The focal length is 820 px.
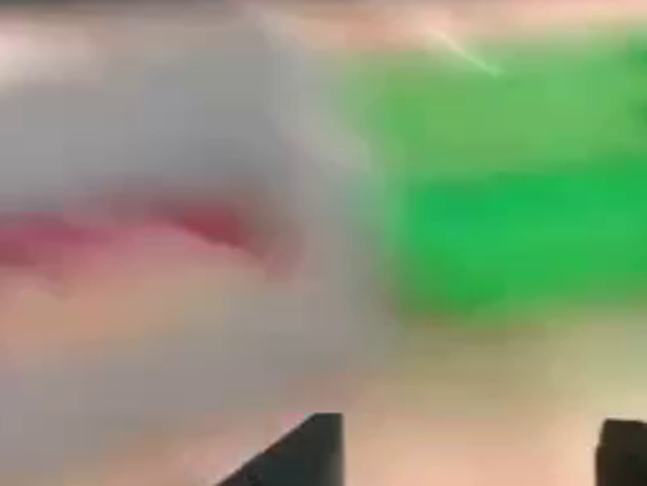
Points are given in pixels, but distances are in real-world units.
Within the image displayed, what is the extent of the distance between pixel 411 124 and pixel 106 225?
0.139 meters

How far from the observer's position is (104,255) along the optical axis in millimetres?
324

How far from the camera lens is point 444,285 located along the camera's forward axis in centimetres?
30.9

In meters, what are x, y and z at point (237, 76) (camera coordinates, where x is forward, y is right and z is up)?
(0.347, -0.034, 0.068)

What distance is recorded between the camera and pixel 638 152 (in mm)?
362

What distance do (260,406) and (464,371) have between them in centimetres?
7.5

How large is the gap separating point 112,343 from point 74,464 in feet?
0.166

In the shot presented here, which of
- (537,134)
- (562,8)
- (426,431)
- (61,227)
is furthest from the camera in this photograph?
(562,8)

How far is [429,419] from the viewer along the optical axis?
0.277 metres

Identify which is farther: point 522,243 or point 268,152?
point 268,152

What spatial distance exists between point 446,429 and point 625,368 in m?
0.071

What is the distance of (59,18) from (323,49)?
176 mm

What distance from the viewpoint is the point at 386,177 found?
1.244 feet

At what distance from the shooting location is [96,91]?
345 mm

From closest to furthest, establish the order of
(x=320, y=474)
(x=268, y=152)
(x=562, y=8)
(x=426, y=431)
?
(x=320, y=474)
(x=426, y=431)
(x=268, y=152)
(x=562, y=8)

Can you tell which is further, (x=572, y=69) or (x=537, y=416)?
(x=572, y=69)

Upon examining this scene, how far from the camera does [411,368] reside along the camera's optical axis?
0.294 m

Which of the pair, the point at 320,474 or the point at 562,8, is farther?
the point at 562,8

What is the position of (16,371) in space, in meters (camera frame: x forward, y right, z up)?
(0.259, -0.095, -0.041)

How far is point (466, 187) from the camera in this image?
0.379m

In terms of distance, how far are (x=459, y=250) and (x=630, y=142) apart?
0.415ft

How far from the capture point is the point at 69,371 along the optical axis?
0.264m

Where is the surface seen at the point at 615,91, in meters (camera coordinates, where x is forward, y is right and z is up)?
(0.367, 0.134, 0.069)
